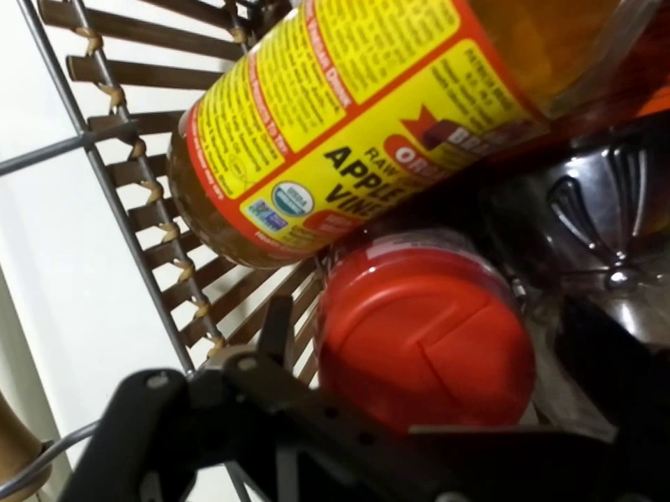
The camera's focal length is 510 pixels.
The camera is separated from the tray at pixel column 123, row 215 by 17.1 cm.
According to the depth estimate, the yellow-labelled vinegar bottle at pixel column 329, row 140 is 13.9 cm from the camera.
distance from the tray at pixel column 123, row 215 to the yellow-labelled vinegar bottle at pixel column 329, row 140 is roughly 7.9 cm
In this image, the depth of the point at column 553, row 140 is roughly 16.5 cm.
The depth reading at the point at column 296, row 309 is 22.8 cm.
